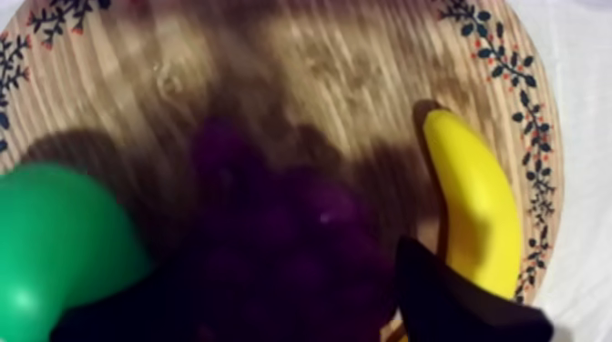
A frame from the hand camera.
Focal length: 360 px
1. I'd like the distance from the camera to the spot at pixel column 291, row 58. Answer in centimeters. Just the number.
12.2
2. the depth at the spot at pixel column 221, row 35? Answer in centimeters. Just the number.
11.5
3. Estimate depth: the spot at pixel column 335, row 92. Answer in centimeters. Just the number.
12.9
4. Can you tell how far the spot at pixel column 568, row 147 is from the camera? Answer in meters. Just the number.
0.171
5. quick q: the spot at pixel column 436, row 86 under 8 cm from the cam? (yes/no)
No
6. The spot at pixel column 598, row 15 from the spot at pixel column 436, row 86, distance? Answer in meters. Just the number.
0.148
